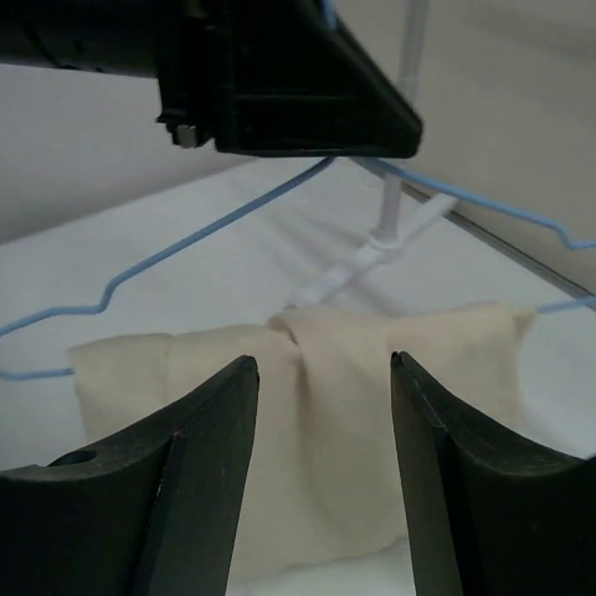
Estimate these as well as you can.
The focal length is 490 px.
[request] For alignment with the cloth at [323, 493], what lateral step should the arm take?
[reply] left 0.3 inches
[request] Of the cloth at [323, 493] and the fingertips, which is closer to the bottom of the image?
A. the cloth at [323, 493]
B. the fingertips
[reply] A
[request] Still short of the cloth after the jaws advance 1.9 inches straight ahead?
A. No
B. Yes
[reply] A
